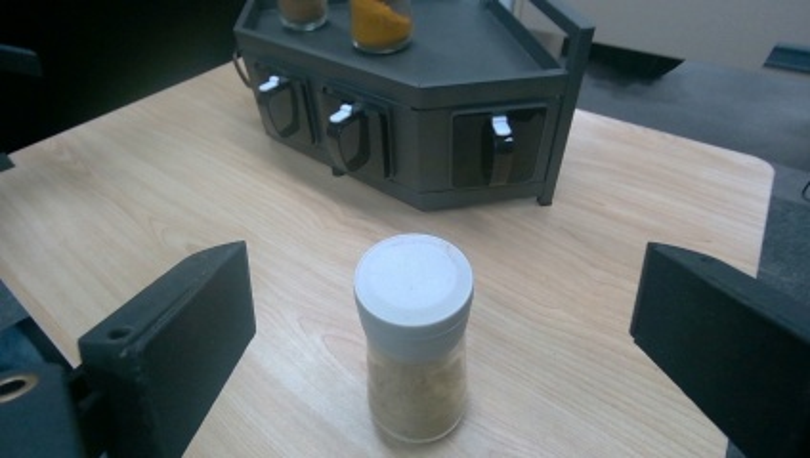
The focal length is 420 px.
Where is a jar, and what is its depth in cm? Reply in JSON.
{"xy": [415, 271], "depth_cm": 24.5}
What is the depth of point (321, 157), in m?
0.562
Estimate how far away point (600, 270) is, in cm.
41.2
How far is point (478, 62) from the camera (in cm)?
45.6
